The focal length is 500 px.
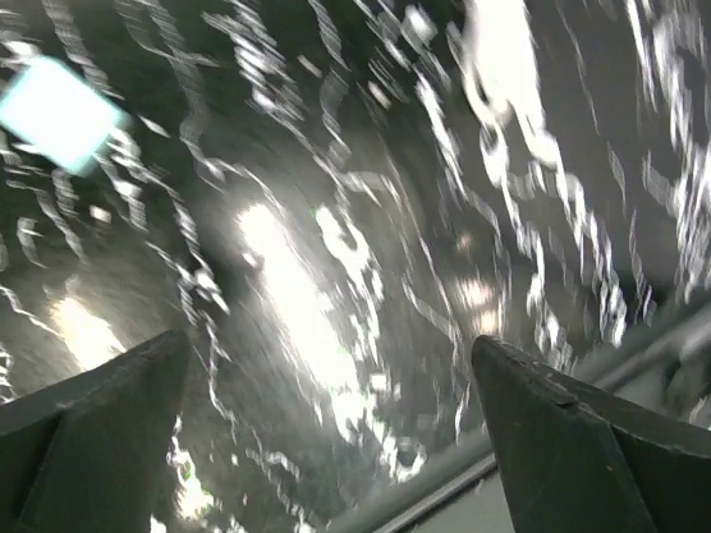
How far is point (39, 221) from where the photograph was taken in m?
0.271

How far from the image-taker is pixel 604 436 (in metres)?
0.080

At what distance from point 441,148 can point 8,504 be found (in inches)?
12.85

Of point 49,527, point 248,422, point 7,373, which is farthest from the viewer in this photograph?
point 248,422

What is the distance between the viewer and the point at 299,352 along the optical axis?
1.078ft

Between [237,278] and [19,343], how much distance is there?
0.127 m

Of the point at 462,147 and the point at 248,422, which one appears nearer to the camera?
the point at 248,422

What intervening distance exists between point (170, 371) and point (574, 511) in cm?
9.7

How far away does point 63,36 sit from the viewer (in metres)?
0.268

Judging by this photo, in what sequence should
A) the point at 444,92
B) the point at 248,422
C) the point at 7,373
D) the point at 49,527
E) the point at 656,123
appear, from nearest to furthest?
the point at 49,527
the point at 7,373
the point at 248,422
the point at 444,92
the point at 656,123

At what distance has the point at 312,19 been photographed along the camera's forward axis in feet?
1.029

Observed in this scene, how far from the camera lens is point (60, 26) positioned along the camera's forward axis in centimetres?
26.8

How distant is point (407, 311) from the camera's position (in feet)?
1.157

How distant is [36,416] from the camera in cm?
7.8

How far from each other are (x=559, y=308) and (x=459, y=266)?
0.098 metres

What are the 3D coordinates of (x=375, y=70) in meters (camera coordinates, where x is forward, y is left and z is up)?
(0.330, -0.013, 0.128)

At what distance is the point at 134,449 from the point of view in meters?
0.105

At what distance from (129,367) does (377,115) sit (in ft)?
0.870

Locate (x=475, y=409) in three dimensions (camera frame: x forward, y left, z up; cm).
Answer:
(37.9, -9.1, -10.9)

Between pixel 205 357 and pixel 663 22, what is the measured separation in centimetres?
43.2

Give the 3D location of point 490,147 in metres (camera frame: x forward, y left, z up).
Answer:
(0.364, -0.097, 0.085)

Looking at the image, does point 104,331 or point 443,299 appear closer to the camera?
point 104,331
